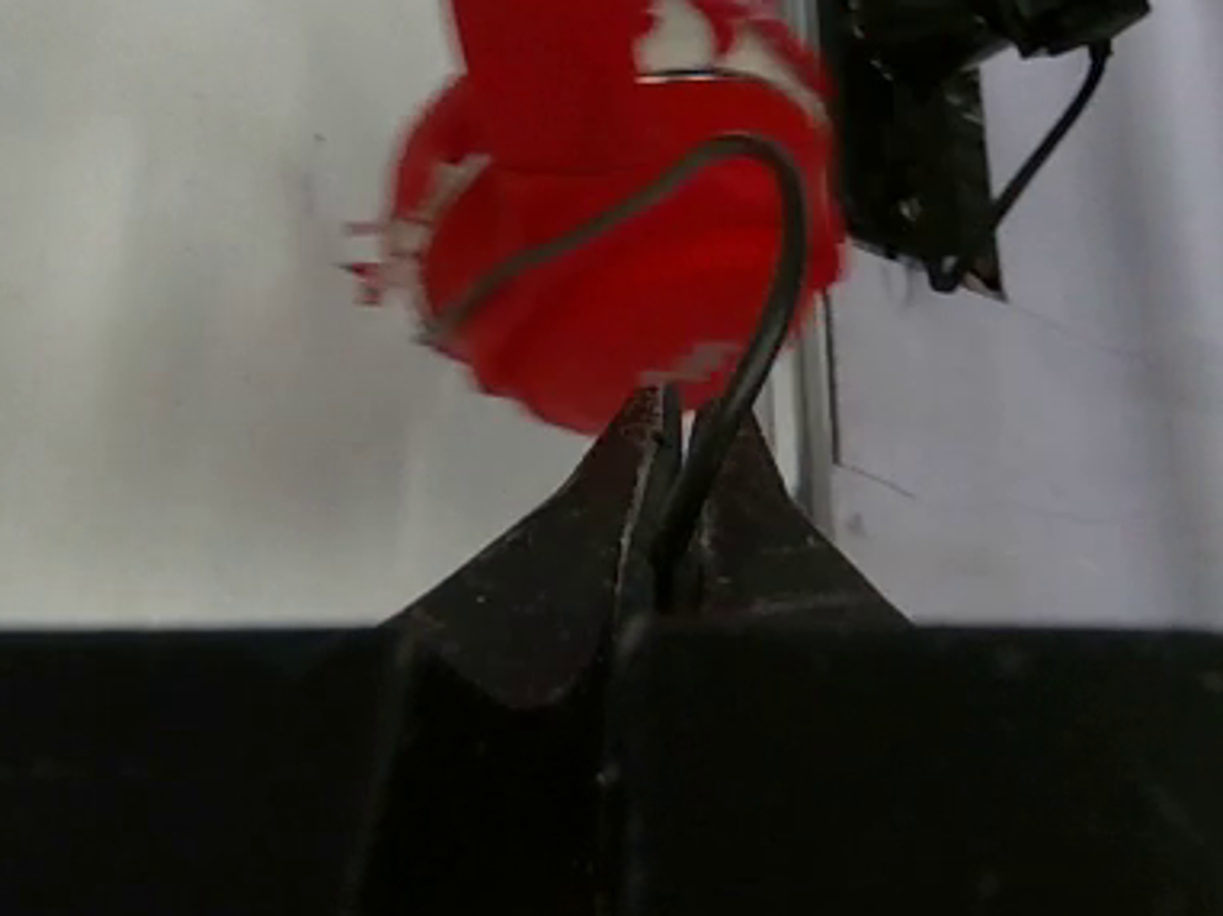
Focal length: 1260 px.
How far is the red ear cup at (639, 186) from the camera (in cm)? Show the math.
Real size ≈ 7.6 cm
Edge pixels: (459, 355), (791, 45)
Size in pixels = sqrt((791 - 459)^2 + (355 - 45)^2) = 454 px
Depth = focal length * real size / size in pixels = 1260 * 7.6 / 454 = 21.1 cm
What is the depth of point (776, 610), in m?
0.083
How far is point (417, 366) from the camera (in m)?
0.362
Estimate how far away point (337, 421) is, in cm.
34.1
